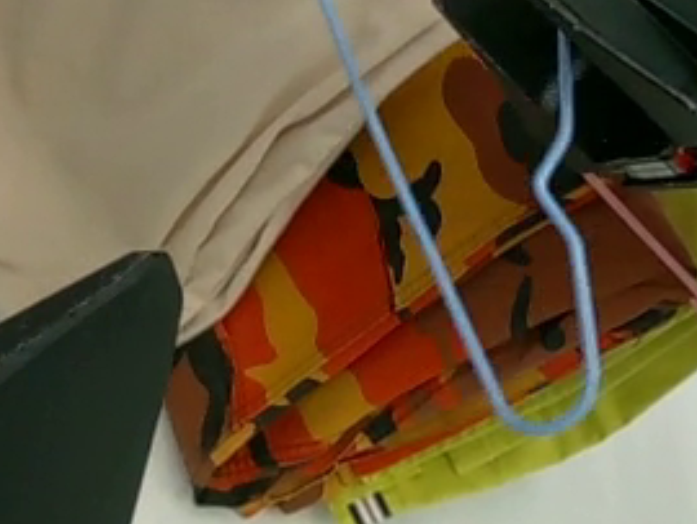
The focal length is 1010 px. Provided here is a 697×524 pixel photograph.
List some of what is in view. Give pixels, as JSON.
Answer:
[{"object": "light-blue hanger", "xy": [360, 78]}]

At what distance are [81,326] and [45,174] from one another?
0.456m

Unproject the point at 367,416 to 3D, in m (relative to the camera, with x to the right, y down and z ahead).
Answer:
(0.010, 0.073, 0.495)

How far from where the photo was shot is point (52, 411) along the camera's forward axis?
0.376 feet

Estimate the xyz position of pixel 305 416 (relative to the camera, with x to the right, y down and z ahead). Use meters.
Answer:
(-0.019, 0.074, 0.507)

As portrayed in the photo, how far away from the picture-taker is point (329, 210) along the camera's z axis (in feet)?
1.747

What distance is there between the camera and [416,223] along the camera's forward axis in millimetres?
471

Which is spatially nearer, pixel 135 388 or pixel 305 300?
pixel 135 388

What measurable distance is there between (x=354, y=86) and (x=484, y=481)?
0.259 meters

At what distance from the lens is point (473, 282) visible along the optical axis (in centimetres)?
46.5

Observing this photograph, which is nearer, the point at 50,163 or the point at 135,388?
the point at 135,388

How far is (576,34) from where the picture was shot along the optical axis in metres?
0.272

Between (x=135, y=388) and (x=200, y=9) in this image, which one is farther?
(x=200, y=9)

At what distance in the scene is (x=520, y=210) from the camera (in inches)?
17.54

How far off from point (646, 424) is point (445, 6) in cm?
58.5

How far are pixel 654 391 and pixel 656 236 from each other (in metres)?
0.145

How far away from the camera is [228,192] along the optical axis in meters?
0.485

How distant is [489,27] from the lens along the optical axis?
1.045 feet
